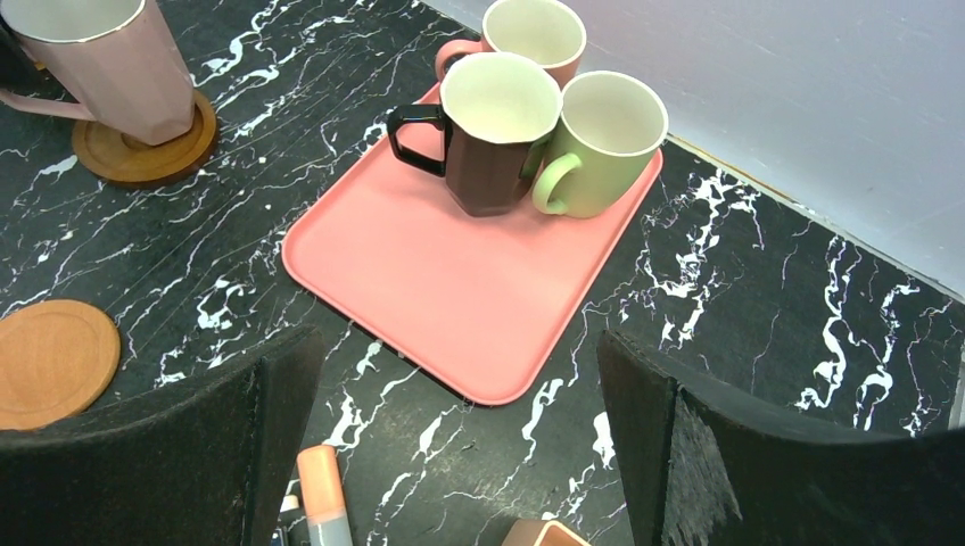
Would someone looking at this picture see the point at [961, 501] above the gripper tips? No
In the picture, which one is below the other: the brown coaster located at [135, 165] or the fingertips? The fingertips
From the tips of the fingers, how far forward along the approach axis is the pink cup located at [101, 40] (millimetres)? 236 millimetres
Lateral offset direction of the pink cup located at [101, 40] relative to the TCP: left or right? Left
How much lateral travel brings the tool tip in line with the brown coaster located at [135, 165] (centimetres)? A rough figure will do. Left: 27 centimetres
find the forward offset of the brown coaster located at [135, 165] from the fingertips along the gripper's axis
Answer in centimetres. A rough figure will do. 25 centimetres
